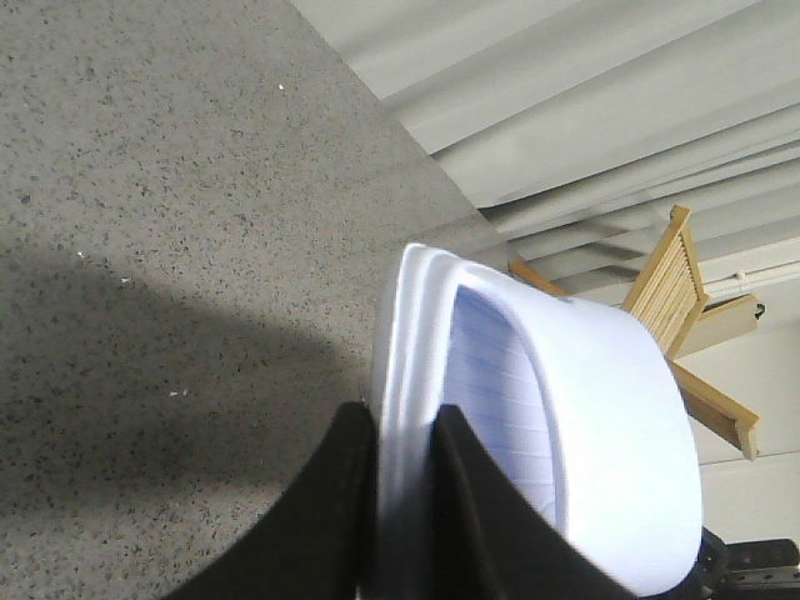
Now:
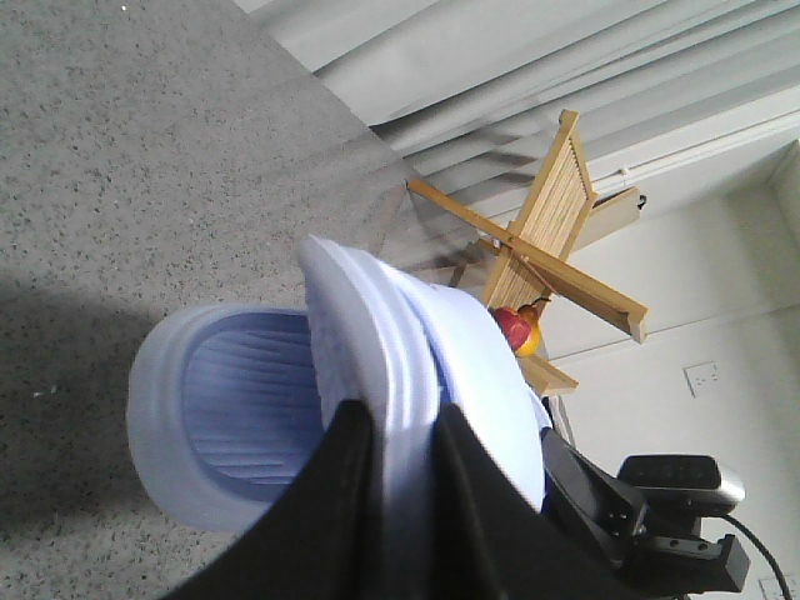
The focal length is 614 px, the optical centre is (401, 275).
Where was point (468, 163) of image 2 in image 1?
[572, 252]
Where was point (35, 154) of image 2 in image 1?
[199, 196]
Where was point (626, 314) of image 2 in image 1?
[734, 420]
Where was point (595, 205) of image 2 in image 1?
[706, 309]
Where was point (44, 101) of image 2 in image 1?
[211, 155]
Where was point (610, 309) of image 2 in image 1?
[717, 414]
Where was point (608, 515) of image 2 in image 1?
moved
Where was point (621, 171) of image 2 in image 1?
[737, 276]
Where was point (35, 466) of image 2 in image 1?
[162, 456]
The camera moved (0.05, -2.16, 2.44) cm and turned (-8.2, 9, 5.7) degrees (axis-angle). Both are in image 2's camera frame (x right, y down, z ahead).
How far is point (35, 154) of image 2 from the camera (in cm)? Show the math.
Same point in image 1: (199, 196)
Lens distortion: small
Without the rotation = (199, 196) rotated by (8.2, -9, -5.7) degrees = (65, 123)
Shift in y = 123 - 154 = -31 px
Pixels from centre = 123 - 275 = -152 px
Depth = (focal length * move down - pixels from centre * move ahead) / shift = (614 * (-2.16) - (-152) * 2.44) / (-31) = (-1326.24 - (-370.88)) / (-31) = -955.36 / (-31) = 30.8 cm
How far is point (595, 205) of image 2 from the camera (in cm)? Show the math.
Same point in image 1: (706, 309)
Lens distortion: small
Without the rotation = (706, 309) rotated by (8.2, -9, -5.7) degrees = (592, 197)
Shift in y = 197 - 205 = -8 px, too small to triangulate
Depth by eye: about 136.9 cm
